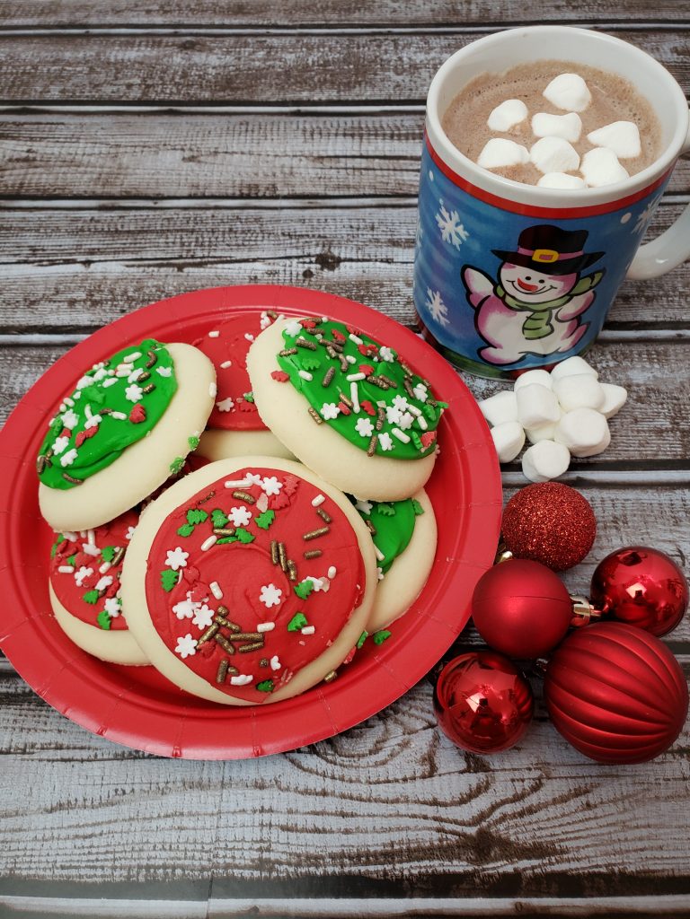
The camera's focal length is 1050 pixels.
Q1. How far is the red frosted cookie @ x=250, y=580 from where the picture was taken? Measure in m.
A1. Close to 0.361 m.

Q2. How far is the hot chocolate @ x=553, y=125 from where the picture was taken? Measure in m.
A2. Close to 0.391 m.

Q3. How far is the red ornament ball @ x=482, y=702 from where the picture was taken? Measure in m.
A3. Close to 0.354 m.

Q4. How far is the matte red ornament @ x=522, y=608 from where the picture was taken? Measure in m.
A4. Close to 0.354 m.

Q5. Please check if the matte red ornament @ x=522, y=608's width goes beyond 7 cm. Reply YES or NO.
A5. NO.

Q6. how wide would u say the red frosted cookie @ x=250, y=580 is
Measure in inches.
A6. About 3.3 in.

